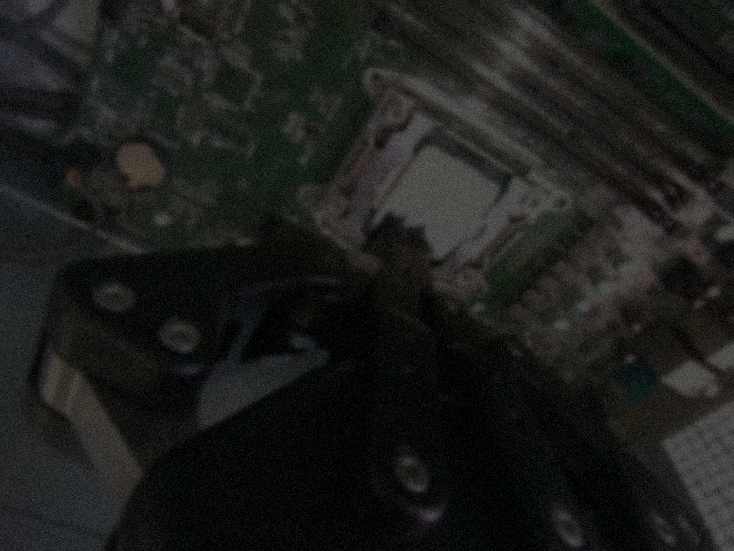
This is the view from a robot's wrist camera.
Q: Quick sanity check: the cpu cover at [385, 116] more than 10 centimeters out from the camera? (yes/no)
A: Yes.
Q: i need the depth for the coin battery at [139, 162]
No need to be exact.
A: Roughly 19 centimeters.
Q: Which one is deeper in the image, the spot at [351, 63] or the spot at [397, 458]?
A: The spot at [351, 63].
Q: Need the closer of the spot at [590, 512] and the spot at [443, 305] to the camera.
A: The spot at [590, 512].
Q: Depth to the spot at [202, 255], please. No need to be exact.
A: Roughly 9 centimeters.
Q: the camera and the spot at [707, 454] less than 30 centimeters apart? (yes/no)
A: Yes.
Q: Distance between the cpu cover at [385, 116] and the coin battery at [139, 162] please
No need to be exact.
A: Roughly 10 centimeters.
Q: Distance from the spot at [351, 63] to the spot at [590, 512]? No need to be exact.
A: Roughly 15 centimeters.
